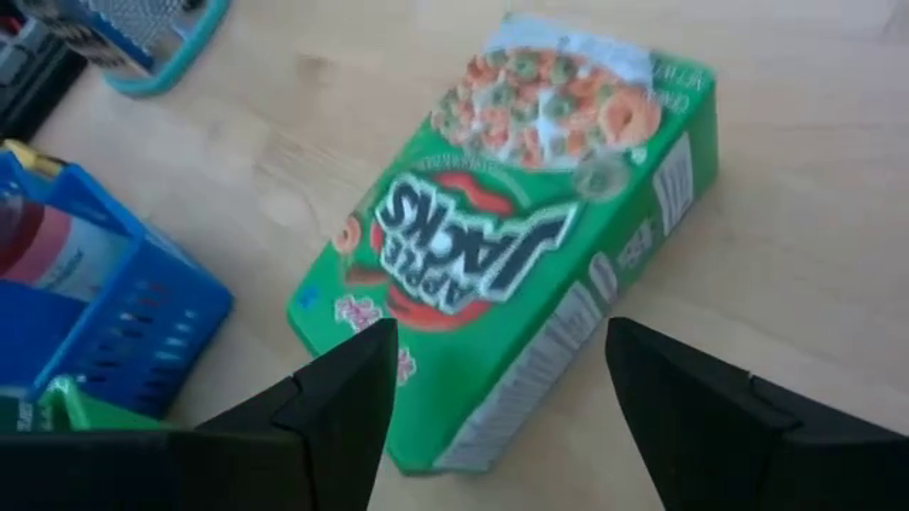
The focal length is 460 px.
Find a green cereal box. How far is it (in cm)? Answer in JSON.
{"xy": [547, 176], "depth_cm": 11.8}
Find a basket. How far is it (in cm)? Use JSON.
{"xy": [124, 341], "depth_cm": 17.8}
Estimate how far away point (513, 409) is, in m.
0.122
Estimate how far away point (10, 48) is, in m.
0.479
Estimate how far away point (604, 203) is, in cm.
10.9
